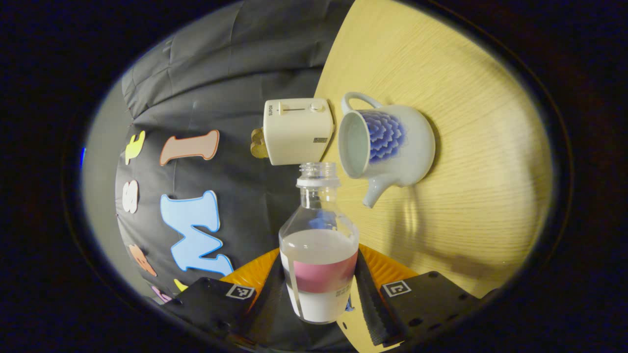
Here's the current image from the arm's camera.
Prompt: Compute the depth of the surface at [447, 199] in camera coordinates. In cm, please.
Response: ~9.7 centimeters

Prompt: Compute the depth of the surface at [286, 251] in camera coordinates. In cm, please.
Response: ~10.1 centimeters

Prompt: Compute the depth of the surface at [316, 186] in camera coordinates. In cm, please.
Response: ~11.0 centimeters

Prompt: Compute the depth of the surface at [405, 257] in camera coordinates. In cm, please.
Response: ~14.6 centimeters

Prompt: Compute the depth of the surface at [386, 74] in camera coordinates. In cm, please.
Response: ~14.1 centimeters

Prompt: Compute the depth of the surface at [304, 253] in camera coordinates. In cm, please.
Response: ~9.4 centimeters

